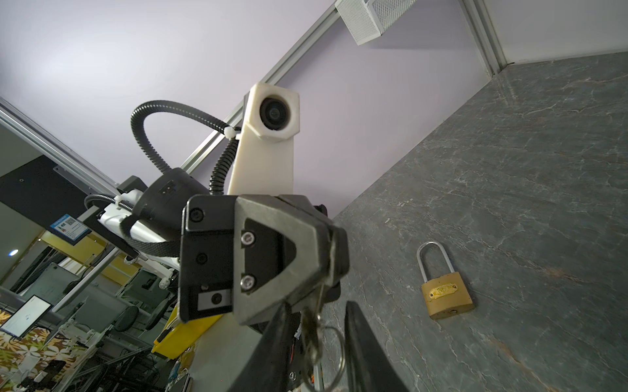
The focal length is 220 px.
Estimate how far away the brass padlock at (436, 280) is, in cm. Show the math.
Real size ≈ 5.3 cm
Endpoints: (421, 288), (457, 272)
Size in pixels = √((457 - 421)² + (288 - 272)²) = 39 px
Depth = focal length × real size / size in pixels = 220 × 5.3 / 39 = 29.9 cm
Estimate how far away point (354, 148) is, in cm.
66.0
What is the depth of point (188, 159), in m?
0.60
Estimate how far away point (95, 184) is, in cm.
61.2
